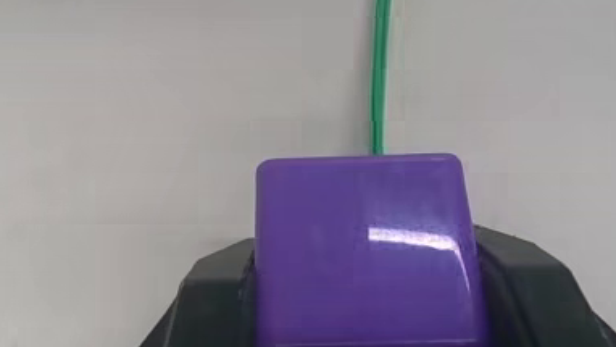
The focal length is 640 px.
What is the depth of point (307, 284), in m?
0.077
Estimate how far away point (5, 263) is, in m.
0.108
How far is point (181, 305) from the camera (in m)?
0.073
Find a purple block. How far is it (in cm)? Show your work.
Pixel: (370, 286)
Edge pixels: (256, 295), (479, 286)
Size in the image = √((479 - 256)² + (295 - 286)²) = 223 px
Real size ≈ 2.7 cm
Depth = focal length · real size / size in the image = 640 · 2.7 / 223 = 7.7 cm
